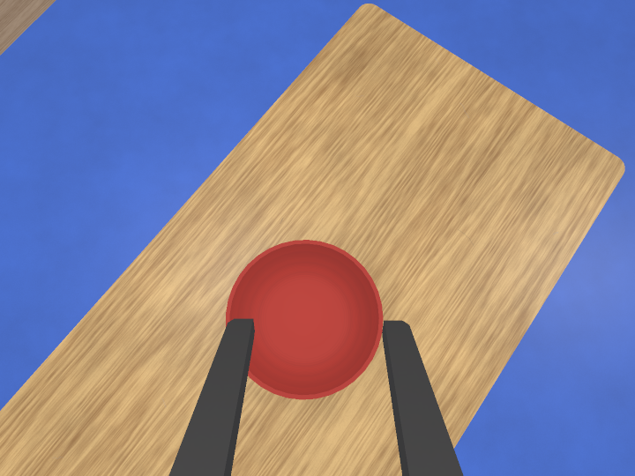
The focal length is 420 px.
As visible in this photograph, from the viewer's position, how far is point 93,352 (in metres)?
0.318

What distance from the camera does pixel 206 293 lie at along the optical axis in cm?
33.0

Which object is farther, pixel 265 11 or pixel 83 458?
pixel 265 11

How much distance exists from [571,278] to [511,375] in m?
0.093

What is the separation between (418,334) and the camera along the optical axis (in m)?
0.324

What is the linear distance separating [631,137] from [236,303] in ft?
1.200

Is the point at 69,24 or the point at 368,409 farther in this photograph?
the point at 69,24

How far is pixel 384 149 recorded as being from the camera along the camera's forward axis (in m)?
0.362

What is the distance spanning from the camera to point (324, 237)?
34.2 centimetres

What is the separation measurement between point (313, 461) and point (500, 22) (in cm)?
41.4

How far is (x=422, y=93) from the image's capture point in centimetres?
37.6

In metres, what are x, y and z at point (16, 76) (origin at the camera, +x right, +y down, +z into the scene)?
(-0.268, -0.144, 0.376)

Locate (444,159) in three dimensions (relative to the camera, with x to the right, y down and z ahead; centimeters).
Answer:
(10.9, -6.7, 36.1)

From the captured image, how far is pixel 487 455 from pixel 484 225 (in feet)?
0.568

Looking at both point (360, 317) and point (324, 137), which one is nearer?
point (360, 317)

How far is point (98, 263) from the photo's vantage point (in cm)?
33.5

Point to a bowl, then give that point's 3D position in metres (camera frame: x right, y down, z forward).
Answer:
(308, 318), at (-0.007, 0.062, 0.322)

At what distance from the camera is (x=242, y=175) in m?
0.355
